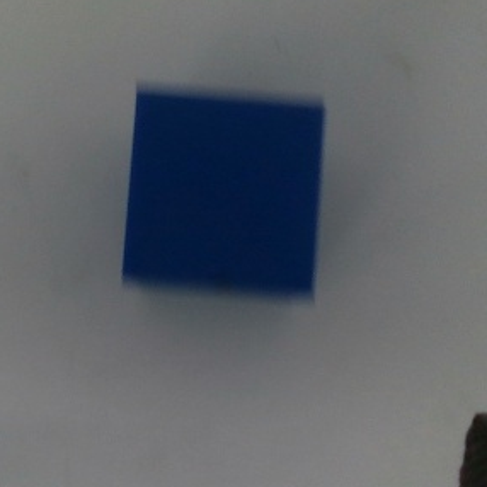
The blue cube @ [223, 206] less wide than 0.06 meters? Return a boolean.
true
